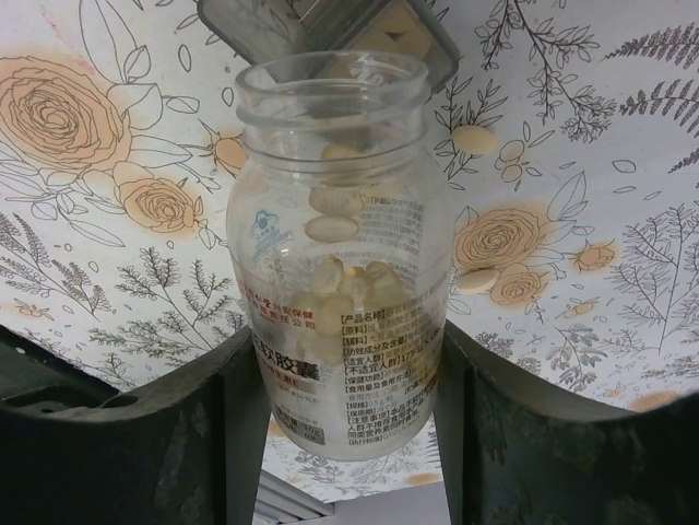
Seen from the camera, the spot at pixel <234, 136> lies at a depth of 14 cm.
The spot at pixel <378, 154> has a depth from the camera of 7 cm.
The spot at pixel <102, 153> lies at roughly 14 cm from the camera.
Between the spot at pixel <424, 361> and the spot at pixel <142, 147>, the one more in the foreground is the spot at pixel <424, 361>.
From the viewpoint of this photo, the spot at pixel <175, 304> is 21 cm away.
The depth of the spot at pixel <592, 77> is 14 cm.
